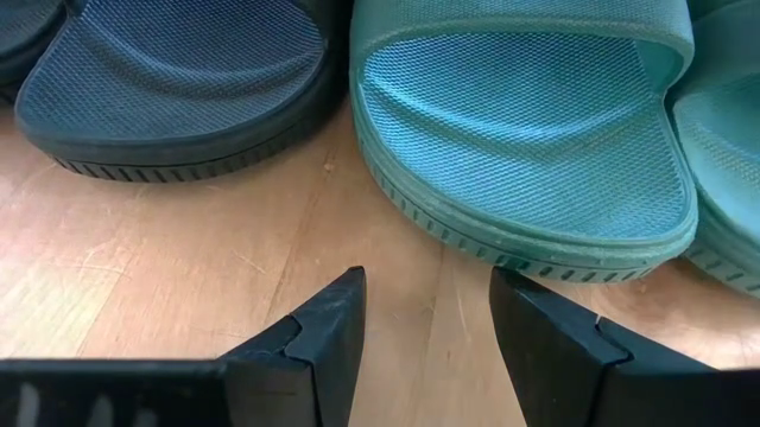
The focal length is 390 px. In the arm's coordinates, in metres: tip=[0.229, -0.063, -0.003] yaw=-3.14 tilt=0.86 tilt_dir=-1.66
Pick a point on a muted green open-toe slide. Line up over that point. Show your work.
Muted green open-toe slide: at (523, 131)
Where the gripper would land: (416, 288)
Error right in the picture ≈ 0.027 m
Error up in the picture ≈ 0.037 m
Picture right, in the arm's axes = (cos(yaw), sin(yaw)) = (cos(-3.14), sin(-3.14)) = (-1.000, -0.002)
Picture up, in the arm's axes = (-sin(yaw), cos(yaw)) = (0.002, -1.000)
Move = error right × picture right + error up × picture up = 0.027 × (-1.000, -0.002) + 0.037 × (0.002, -1.000) = (-0.027, -0.037) m
New position = tip + move = (0.229, -0.063) + (-0.027, -0.037) = (0.202, -0.100) m
Length of the move = √((-0.027)² + (-0.037)²) = 0.046 m
Lined up before moving (within 0.02 m)? 0.046 ≥ 0.02, so no
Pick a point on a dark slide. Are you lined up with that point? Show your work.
Dark slide: at (168, 77)
Where the gripper would land: (416, 288)
Error right in the picture ≈ -0.080 m
Error up in the picture ≈ 0.061 m
Picture right, in the arm's axes = (cos(yaw), sin(yaw)) = (cos(-3.14), sin(-3.14)) = (-1.000, -0.002)
Picture up, in the arm's axes = (-sin(yaw), cos(yaw)) = (0.002, -1.000)
Move = error right × picture right + error up × picture up = -0.080 × (-1.000, -0.002) + 0.061 × (0.002, -1.000) = (0.080, -0.061) m
New position = tip + move = (0.229, -0.063) + (0.080, -0.061) = (0.309, -0.124) m
Length of the move = √(0.080² + (-0.061)²) = 0.101 m
Lined up (within 0.02 m)? 0.101 ≥ 0.02, so no
